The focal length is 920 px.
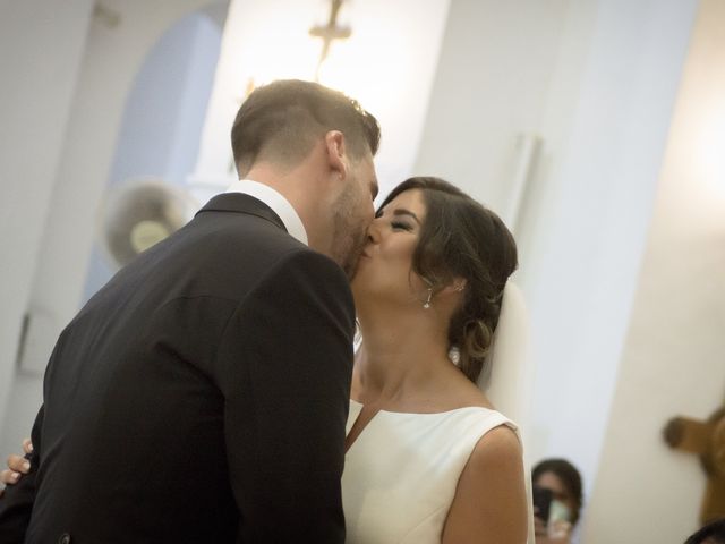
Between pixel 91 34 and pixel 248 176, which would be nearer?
pixel 248 176

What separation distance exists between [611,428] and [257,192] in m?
3.06

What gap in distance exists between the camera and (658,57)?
475 centimetres

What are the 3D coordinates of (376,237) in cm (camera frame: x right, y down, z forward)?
(4, -9, 245)

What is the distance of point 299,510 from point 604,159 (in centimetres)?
374

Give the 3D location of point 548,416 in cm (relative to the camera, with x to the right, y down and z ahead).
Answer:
(99, 77, 491)

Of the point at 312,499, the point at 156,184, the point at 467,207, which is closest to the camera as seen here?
the point at 312,499

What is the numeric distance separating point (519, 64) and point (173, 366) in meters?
3.72

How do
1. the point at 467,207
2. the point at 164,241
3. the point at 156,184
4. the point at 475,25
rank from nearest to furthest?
1. the point at 164,241
2. the point at 467,207
3. the point at 156,184
4. the point at 475,25

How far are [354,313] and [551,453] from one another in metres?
3.38

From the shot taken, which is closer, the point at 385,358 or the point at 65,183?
the point at 385,358

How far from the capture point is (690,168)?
15.0 feet

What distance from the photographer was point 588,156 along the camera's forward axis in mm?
4926

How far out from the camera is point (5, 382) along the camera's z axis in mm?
4551

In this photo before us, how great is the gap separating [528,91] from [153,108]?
2.81 metres

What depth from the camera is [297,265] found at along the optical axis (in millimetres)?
1634

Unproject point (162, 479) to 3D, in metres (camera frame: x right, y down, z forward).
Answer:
(-0.35, 0.36, 1.62)

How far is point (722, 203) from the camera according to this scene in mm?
4637

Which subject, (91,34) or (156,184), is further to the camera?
(91,34)

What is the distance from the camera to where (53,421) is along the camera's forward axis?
1815mm

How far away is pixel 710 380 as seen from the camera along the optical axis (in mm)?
4688

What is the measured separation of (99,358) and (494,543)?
1006 mm

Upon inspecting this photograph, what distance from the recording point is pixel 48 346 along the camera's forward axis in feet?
15.8
